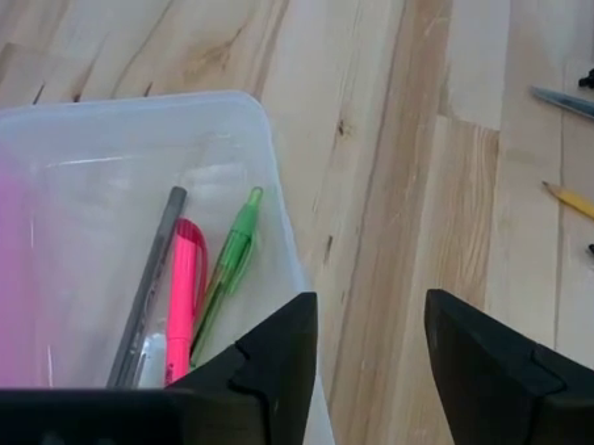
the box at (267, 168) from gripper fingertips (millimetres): 135
